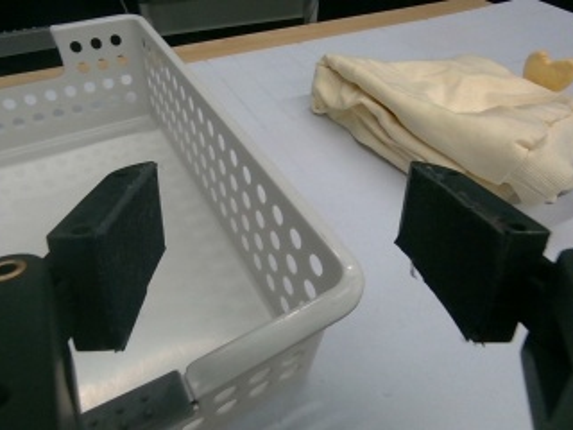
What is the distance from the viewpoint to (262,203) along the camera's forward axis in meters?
0.178

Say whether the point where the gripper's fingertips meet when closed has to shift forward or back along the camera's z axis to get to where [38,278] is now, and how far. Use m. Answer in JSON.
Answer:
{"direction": "back", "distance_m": 0.042}

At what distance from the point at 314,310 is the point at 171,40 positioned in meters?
1.681

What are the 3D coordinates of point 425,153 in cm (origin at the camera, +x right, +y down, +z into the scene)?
(9.4, -4.2, 26.9)

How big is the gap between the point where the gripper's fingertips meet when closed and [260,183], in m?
0.066

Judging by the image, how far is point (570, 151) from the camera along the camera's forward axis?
0.833 feet

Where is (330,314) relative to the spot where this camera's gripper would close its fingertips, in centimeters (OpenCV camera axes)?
(1.5, 3.5, 1.2)

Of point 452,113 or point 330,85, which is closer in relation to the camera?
point 452,113

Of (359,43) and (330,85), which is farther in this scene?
(359,43)

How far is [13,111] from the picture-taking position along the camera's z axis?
28.0 centimetres

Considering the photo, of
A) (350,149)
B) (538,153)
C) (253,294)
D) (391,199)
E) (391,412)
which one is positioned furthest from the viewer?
(350,149)

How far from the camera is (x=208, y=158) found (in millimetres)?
229

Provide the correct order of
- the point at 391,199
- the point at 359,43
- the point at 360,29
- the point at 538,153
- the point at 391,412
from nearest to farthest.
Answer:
the point at 391,412, the point at 538,153, the point at 391,199, the point at 359,43, the point at 360,29

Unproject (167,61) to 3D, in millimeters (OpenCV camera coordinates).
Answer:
(-77, -98, 244)

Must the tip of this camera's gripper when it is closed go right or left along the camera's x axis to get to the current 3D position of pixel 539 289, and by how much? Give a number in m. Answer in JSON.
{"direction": "right", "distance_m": 0.050}

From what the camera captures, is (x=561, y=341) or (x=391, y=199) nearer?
(x=561, y=341)

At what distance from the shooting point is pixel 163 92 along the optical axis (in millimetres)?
277

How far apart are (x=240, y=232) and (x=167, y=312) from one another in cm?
5.8

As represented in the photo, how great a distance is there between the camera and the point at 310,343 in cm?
15.7

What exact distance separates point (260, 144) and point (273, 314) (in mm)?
159

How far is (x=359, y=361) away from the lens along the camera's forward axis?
0.194 meters

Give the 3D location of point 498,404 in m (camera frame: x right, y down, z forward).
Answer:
(0.098, 0.088, 0.185)

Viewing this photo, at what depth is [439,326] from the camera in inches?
8.26

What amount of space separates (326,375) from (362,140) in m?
0.194

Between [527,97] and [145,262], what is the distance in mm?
332

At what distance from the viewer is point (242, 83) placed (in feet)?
1.292

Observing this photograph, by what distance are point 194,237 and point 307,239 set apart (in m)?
0.113
